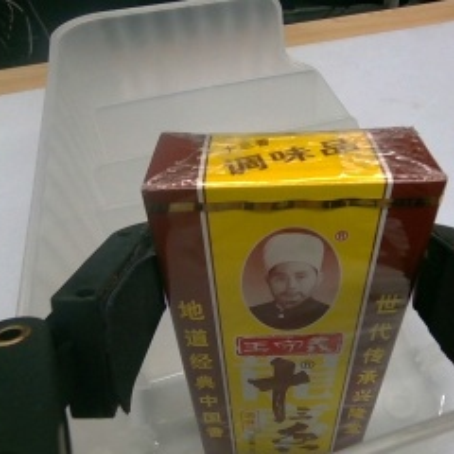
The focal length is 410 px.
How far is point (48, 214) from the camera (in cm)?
13.0
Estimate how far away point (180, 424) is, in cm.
16.8
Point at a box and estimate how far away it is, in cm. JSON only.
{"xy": [292, 212], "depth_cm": 7.5}
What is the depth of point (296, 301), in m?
0.088
